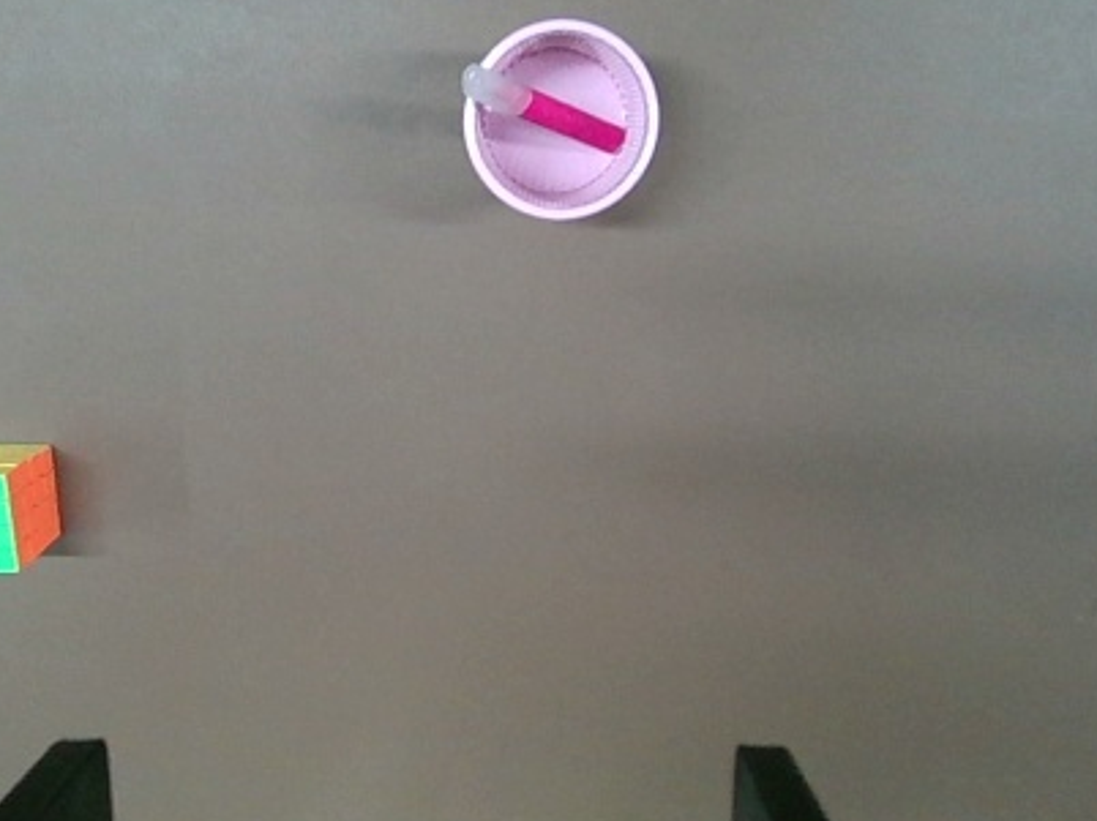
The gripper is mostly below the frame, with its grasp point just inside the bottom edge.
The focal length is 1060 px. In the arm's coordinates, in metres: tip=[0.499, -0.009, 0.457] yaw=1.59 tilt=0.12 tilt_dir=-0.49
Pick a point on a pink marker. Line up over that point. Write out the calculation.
Pink marker: pixel (495, 91)
Spot straight below the gripper: (515, 365)
Offset right in the picture ≈ -0.003 m
Offset up in the picture ≈ 0.141 m
Picture right, in the arm's axes = (cos(yaw), sin(yaw)) = (cos(1.59), sin(1.59)) = (-0.019, 1.000)
Picture up, in the arm's axes = (-sin(yaw), cos(yaw)) = (-1.000, -0.019)
Move = offset right * picture right + offset up * picture up = -0.003 * (-0.019, 1.000) + 0.141 * (-1.000, -0.019) = (-0.141, -0.006) m
Goal = tip + move = (0.499, -0.009) + (-0.141, -0.006) = (0.358, -0.015) m
Length of the move = sqrt((-0.141)^2 + (-0.006)^2) = 0.141 m
Already lined up (within 0.02 m)? 0.141 >= 0.02, so no
